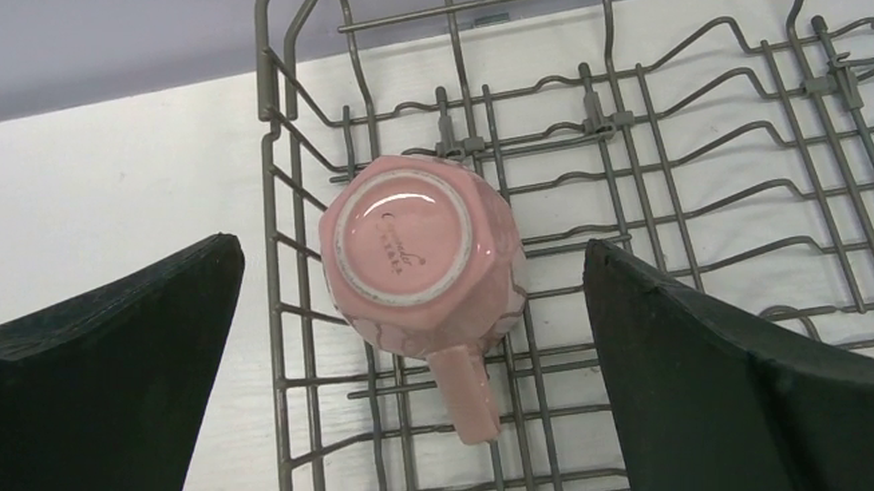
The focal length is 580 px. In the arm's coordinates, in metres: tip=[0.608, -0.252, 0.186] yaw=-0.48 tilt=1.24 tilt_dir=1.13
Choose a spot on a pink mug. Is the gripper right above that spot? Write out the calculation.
Pink mug: pixel (419, 236)
Where the gripper would land: (431, 280)
Error right in the image ≈ -0.003 m
Error up in the image ≈ 0.015 m
Image right, in the arm's axes = (cos(yaw), sin(yaw)) = (cos(-0.48), sin(-0.48)) = (0.887, -0.462)
Image up, in the arm's axes = (-sin(yaw), cos(yaw)) = (0.462, 0.887)
Move = error right × image right + error up × image up = -0.003 × (0.887, -0.462) + 0.015 × (0.462, 0.887) = (0.004, 0.015) m
New position = tip + move = (0.608, -0.252) + (0.004, 0.015) = (0.612, -0.237) m
Distance to move = √(0.004² + 0.015²) = 0.016 m
Lined up (within 0.02 m)? 0.016 < 0.02, so yes
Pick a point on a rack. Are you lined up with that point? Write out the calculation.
Rack: pixel (873, 289)
Where the gripper would land: (431, 280)
Error right in the image ≈ 0.203 m
Error up in the image ≈ 0.013 m
Image right, in the arm's axes = (cos(yaw), sin(yaw)) = (cos(-0.48), sin(-0.48)) = (0.887, -0.462)
Image up, in the arm's axes = (-sin(yaw), cos(yaw)) = (0.462, 0.887)
Move = error right × image right + error up × image up = 0.203 × (0.887, -0.462) + 0.013 × (0.462, 0.887) = (0.186, -0.082) m
New position = tip + move = (0.608, -0.252) + (0.186, -0.082) = (0.794, -0.334) m
Distance to move = √(0.186² + (-0.082)²) = 0.203 m
Lined up (within 0.02 m)? 0.203 ≥ 0.02, so no
